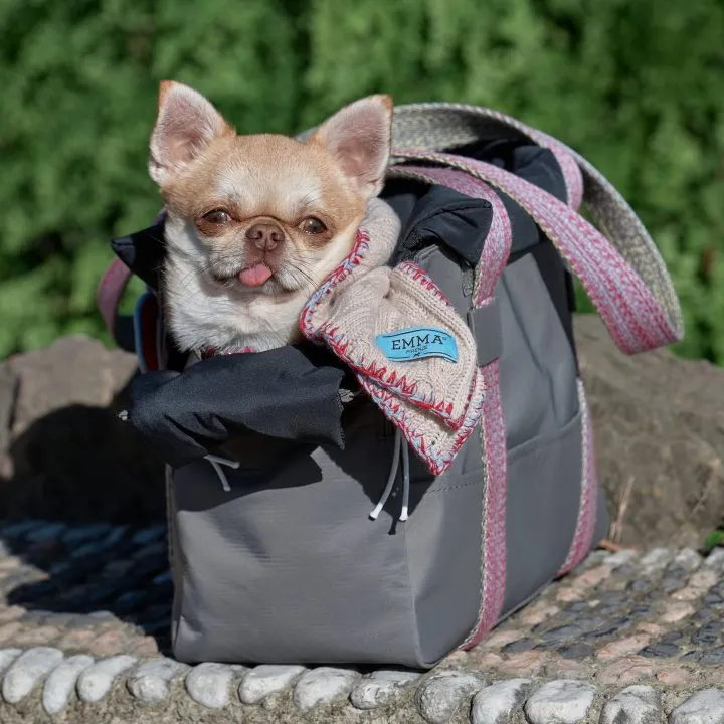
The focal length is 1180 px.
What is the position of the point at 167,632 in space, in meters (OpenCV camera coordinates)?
(-0.47, 0.65, 2.83)

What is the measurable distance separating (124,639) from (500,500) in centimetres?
97

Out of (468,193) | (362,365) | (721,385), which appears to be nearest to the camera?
(362,365)

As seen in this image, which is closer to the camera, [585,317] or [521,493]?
[521,493]

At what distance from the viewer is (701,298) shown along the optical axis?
4.24m

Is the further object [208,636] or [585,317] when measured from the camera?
[585,317]

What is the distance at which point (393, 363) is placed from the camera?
2186 millimetres

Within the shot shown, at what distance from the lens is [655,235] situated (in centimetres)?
442

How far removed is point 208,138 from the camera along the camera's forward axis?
270 cm

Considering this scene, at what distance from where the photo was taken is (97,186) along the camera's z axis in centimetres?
460

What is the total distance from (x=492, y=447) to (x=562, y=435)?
388 millimetres

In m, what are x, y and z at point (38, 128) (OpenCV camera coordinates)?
(-1.26, -0.91, 4.62)

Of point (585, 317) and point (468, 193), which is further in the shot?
point (585, 317)

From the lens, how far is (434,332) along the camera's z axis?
221 centimetres

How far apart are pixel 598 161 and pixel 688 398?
1.11m

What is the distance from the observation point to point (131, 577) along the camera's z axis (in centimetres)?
333

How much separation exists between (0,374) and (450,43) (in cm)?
199

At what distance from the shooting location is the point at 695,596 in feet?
9.30

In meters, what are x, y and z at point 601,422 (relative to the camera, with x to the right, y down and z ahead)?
(0.71, 0.18, 3.51)

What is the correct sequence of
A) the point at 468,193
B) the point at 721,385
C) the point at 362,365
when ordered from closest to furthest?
1. the point at 362,365
2. the point at 468,193
3. the point at 721,385

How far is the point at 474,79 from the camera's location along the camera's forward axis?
4.22m

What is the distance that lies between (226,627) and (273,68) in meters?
2.70

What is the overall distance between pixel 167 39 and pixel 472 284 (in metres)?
2.49
